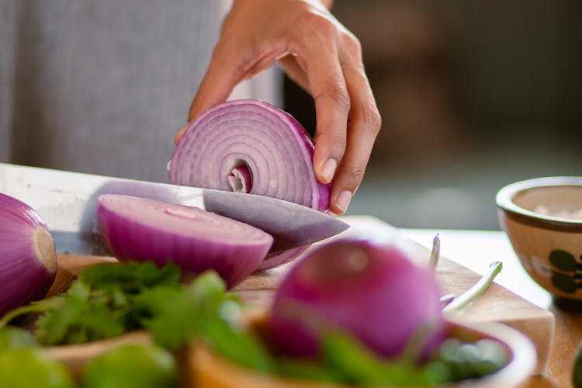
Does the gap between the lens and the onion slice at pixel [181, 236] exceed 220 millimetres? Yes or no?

yes

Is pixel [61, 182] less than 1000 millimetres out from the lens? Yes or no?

yes

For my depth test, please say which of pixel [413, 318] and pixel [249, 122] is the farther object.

The more distant is pixel [249, 122].

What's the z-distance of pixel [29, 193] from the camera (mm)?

That's 587 millimetres.

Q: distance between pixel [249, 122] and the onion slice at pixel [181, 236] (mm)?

Looks like 109 millimetres.

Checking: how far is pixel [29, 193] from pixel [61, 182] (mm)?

Close to 22 millimetres.

